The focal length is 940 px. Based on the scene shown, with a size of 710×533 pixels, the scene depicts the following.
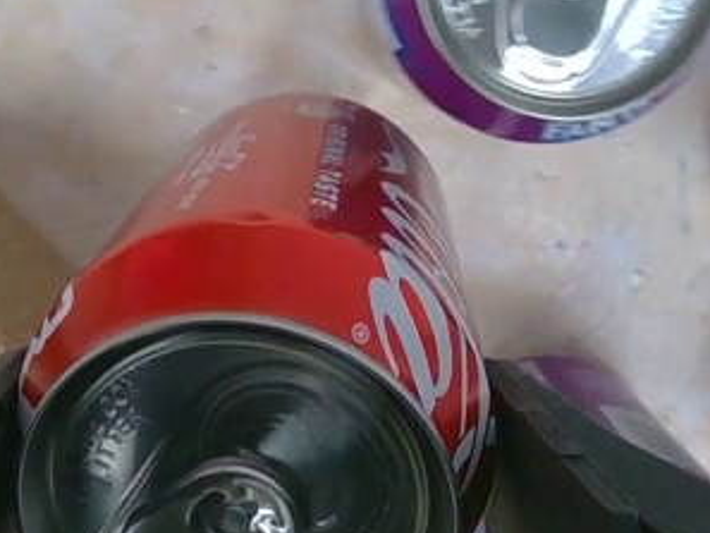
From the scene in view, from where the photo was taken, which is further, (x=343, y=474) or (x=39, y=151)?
(x=39, y=151)

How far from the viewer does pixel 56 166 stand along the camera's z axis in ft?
0.90

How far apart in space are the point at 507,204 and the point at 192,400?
0.19m

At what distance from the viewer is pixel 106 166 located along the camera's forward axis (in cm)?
27.6

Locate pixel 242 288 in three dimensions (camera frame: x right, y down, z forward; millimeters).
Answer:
(-13, 2, 105)

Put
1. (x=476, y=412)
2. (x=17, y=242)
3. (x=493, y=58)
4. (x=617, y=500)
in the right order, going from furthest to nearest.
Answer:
(x=17, y=242)
(x=493, y=58)
(x=476, y=412)
(x=617, y=500)

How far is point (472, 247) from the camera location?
28.6 centimetres

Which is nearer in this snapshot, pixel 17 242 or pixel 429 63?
pixel 429 63

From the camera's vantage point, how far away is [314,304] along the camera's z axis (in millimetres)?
106

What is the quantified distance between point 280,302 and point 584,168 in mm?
196

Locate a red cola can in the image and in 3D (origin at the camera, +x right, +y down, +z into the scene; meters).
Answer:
[256,457], at (-0.011, 0.022, 0.107)

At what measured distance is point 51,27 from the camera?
267 mm

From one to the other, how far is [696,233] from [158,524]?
0.732ft

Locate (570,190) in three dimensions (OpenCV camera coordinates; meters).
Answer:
(0.064, -0.023, 0.283)

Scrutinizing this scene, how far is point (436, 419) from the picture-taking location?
111 millimetres

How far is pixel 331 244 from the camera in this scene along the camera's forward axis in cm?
11.3

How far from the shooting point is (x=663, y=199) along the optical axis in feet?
0.94
